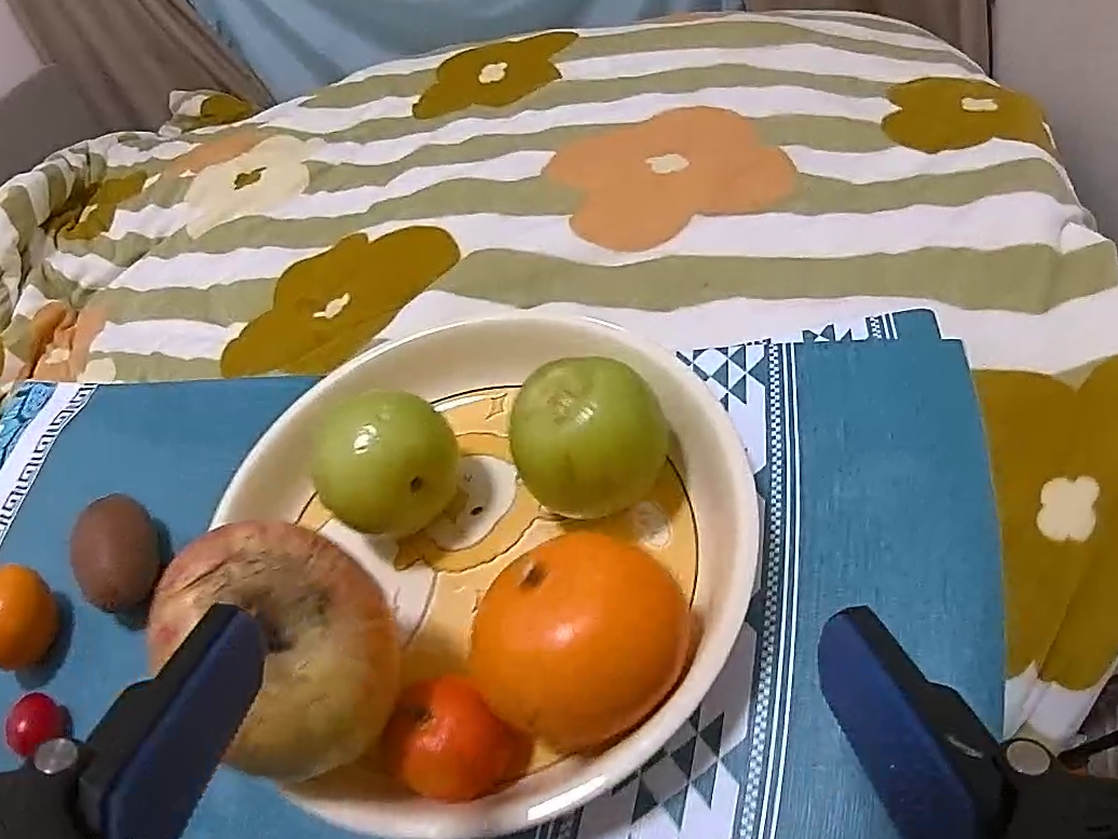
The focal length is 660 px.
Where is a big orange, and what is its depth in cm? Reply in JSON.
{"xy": [582, 638], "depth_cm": 15.5}
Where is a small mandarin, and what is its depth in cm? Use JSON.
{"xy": [450, 739], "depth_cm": 16.6}
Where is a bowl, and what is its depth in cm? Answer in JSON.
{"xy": [734, 488], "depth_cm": 19.5}
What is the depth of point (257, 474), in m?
0.256
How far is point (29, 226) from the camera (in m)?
0.927
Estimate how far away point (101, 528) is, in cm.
26.1
